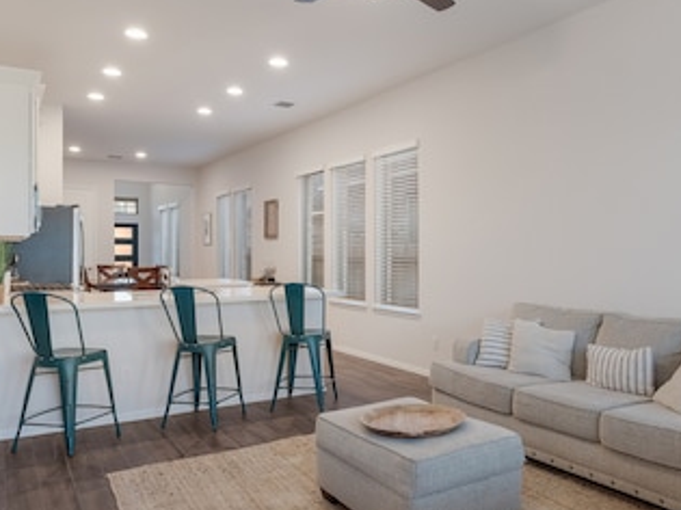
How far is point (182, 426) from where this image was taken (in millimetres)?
4539

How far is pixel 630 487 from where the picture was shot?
289cm

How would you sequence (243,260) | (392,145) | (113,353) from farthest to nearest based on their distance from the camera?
(243,260), (392,145), (113,353)

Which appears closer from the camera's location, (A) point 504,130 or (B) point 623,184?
(B) point 623,184

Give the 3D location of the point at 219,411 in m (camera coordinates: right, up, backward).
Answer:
(-0.91, -1.23, -4.94)

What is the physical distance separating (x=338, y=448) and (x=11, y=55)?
4.67m

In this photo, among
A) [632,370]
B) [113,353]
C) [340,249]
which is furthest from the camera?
[340,249]

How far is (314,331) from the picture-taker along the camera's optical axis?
17.0 feet

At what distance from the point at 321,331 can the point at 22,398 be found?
2.13m

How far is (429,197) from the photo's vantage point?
589cm

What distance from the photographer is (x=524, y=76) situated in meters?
4.75

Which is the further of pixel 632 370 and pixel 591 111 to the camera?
pixel 591 111

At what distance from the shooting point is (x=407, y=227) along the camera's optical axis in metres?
6.32

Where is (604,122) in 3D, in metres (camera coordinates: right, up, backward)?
(1.85, 0.93, -4.07)

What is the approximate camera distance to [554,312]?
13.7 ft

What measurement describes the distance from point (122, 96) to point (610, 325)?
18.4ft

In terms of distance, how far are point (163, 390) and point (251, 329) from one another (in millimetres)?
828

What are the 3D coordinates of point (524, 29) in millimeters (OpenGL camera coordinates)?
(1438, 1746, -4609)

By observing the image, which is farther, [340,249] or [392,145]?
[340,249]

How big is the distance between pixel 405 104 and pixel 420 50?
1042mm

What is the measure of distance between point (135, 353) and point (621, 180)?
3722 mm

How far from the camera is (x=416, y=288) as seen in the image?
621 cm

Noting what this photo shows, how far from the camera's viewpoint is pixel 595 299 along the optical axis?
13.6ft
